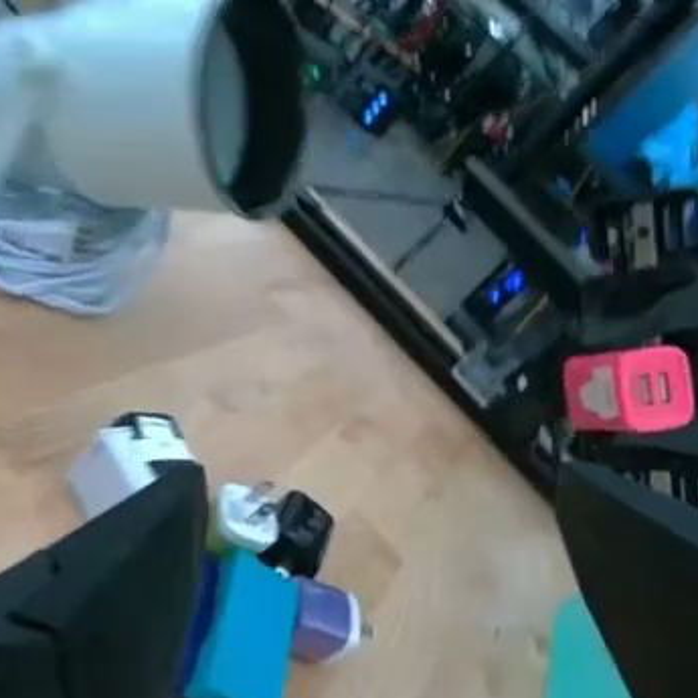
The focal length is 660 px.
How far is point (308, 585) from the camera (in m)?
0.301
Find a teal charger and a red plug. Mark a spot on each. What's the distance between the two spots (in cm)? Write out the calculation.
Teal charger: pixel (239, 674), depth ≈ 24.5 cm
Red plug: pixel (630, 393), depth ≈ 26.0 cm
Gap across the image ≈ 18.6 cm
Depth gap = 26.0 − 24.5 = 1.5 cm
Total distance = √(gap across the image² + depth gap²) = √(18.6² + 1.5²) = 18.7 cm
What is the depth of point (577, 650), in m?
0.428
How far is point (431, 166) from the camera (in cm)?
568.1
